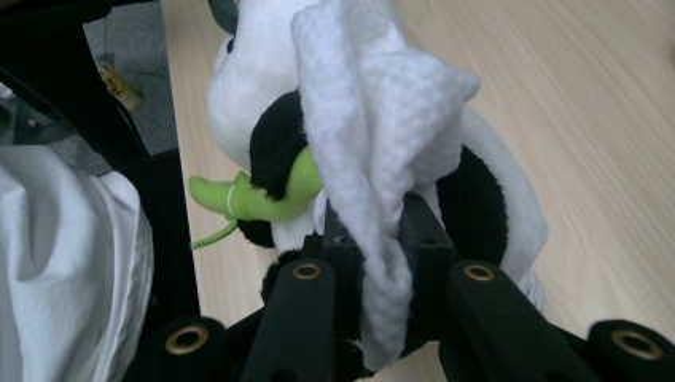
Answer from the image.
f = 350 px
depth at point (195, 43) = 341 millimeters
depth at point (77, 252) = 282 millimeters
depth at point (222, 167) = 277 millimeters
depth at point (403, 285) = 77 millimeters
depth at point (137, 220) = 337 millimeters
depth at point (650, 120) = 257 millimeters
